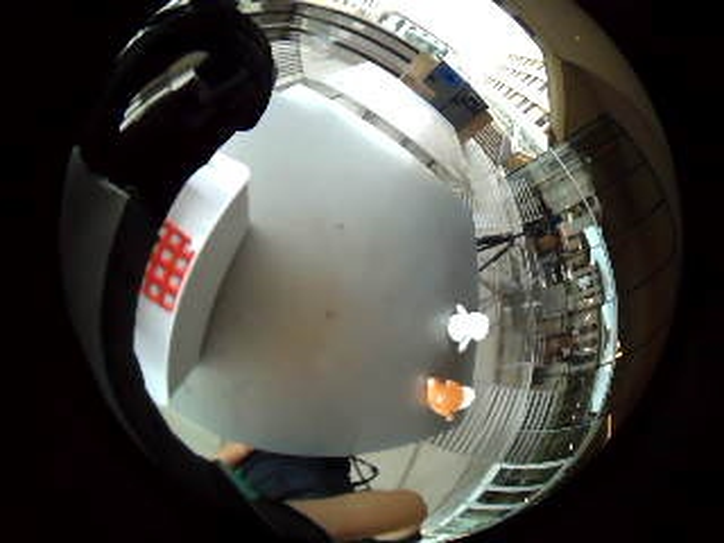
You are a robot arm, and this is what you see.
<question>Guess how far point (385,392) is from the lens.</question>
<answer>Close to 37.4 centimetres.</answer>
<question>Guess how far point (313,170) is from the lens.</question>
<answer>Close to 44.2 centimetres.</answer>
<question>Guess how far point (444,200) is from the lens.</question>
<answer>Close to 75.4 centimetres.</answer>
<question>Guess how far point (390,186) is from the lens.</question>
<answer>Close to 58.4 centimetres.</answer>
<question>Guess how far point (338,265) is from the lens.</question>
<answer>Close to 41.1 centimetres.</answer>
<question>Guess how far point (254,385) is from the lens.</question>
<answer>Close to 24.7 centimetres.</answer>
